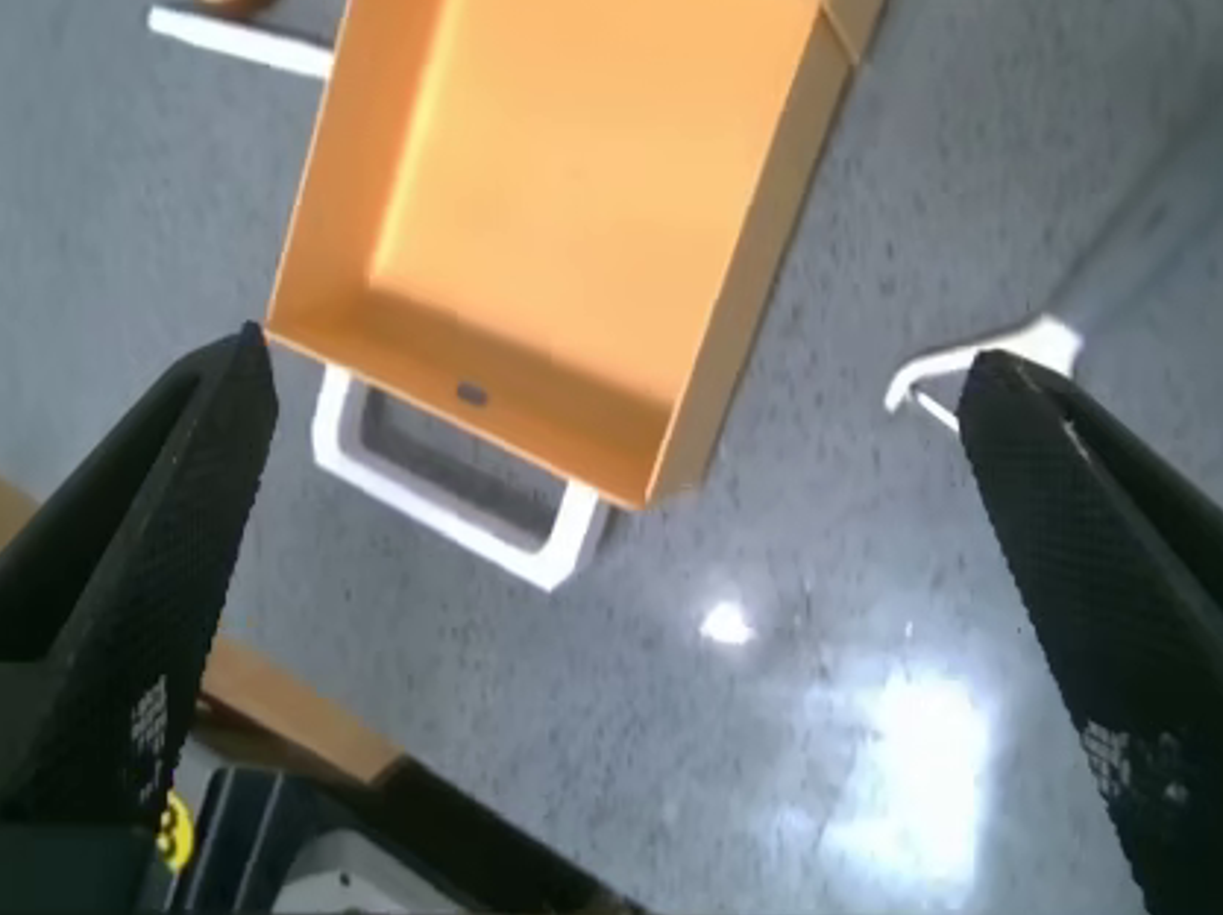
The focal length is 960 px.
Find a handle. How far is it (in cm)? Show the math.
Position in the image: (1218, 156)
Endpoints: (1138, 180), (1200, 239)
Size in pixels = sqrt((1200 - 1138)**2 + (239 - 180)**2) = 86 px
Actual size ~ 2.7 cm
Depth = focal length * actual size / size in pixels = 960 * 2.7 / 86 = 30.1 cm
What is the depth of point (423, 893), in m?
0.51
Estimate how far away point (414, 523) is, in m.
0.46
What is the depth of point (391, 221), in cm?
45.0
